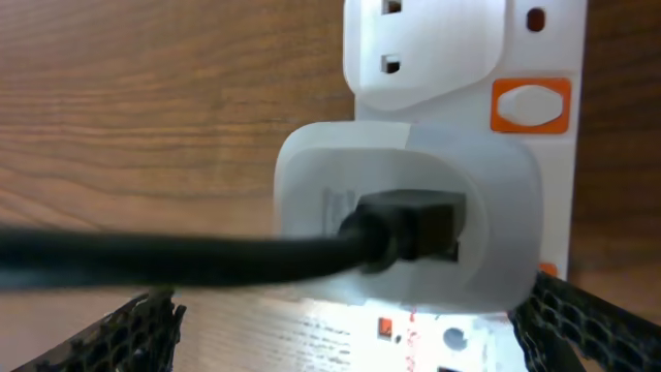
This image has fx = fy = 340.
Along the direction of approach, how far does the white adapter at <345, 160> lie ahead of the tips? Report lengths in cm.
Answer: roughly 0.5 cm
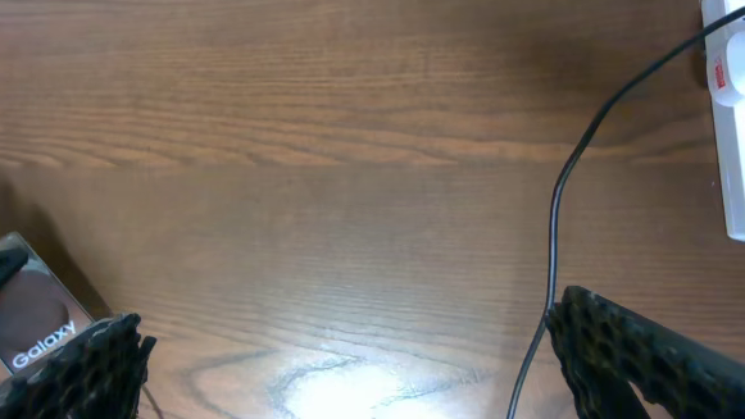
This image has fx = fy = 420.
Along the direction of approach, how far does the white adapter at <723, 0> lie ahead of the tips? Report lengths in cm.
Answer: roughly 28.1 cm
